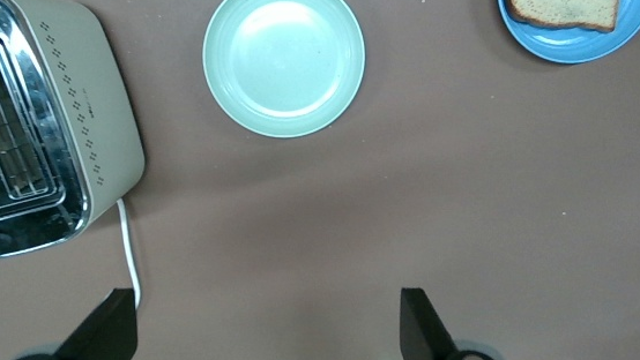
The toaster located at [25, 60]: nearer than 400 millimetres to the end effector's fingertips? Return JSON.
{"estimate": true}

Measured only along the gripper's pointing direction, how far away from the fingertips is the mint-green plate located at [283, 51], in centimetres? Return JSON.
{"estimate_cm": 41.3}

